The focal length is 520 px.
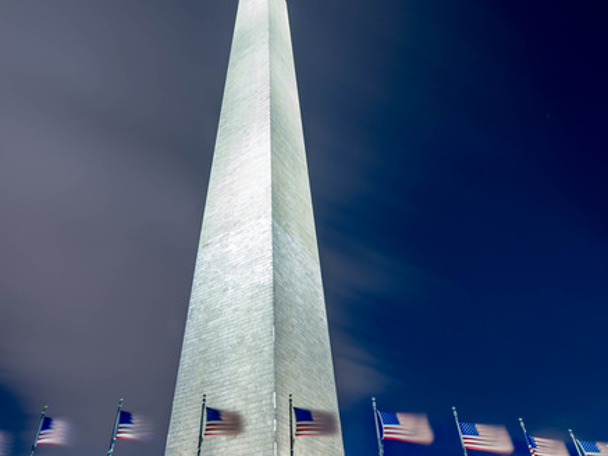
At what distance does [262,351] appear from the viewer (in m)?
14.0

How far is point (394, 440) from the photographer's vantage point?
51.1 ft

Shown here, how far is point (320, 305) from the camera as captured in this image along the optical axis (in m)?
18.2

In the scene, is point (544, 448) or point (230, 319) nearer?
point (230, 319)

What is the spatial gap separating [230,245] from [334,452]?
7.13m

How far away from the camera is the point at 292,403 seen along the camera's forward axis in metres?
13.8

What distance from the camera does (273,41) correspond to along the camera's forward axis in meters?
26.1

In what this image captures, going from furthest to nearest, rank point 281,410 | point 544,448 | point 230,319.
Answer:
point 544,448 → point 230,319 → point 281,410

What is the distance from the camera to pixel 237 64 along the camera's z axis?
26.0 m

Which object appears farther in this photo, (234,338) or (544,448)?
(544,448)

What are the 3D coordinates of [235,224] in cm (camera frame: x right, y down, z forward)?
(-241, -13, 1792)

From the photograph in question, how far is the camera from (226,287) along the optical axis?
16.5m

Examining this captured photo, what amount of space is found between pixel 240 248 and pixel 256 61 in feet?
38.1

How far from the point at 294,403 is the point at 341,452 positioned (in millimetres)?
2999

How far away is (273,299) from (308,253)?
4.51m

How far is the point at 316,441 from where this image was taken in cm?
1431

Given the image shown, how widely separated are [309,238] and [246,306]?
16.9ft

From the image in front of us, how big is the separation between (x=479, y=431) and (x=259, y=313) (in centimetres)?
867

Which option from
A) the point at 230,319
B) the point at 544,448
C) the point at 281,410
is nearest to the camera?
the point at 281,410

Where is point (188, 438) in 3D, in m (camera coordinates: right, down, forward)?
(-3.18, 5.76, 14.08)

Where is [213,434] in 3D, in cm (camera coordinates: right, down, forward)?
(-216, 489, 1226)

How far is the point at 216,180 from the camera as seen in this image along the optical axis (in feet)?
67.3

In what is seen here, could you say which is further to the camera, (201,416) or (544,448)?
(544,448)
